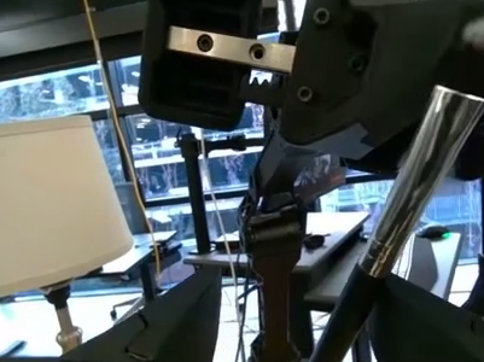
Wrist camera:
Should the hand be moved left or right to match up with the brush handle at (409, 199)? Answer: right
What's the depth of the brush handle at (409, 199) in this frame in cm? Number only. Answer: 8
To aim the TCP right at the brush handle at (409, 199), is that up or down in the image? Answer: up
